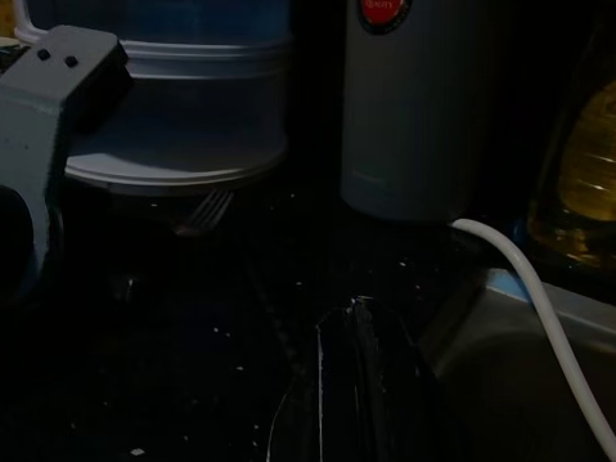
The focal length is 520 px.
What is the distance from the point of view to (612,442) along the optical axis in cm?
31.7

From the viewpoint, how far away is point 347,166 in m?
0.418

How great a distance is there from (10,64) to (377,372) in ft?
0.836

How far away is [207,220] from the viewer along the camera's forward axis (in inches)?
15.22

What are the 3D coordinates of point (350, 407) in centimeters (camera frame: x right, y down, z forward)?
(0.6, 2.5, 7.4)

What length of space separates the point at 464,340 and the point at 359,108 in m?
0.180

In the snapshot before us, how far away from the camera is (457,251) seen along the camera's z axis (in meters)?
0.380

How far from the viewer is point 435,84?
1.148ft

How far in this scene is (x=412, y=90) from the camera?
355 mm

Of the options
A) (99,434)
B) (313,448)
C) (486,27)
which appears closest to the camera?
(313,448)

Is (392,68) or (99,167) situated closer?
(392,68)

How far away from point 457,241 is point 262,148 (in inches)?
7.76

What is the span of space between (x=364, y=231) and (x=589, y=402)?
0.613 feet

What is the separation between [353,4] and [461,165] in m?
0.137

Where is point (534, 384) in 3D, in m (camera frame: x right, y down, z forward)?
(0.153, 0.103, 0.347)

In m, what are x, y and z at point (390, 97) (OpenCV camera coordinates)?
(0.058, -0.093, 0.363)

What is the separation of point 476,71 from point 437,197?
93 millimetres

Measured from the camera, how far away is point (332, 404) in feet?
0.242

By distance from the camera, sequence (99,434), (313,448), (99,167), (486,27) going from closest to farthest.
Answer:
(313,448) → (99,434) → (486,27) → (99,167)

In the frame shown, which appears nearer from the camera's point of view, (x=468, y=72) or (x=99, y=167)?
(x=468, y=72)

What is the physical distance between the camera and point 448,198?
39.4 cm

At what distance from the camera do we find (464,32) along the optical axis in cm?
33.4
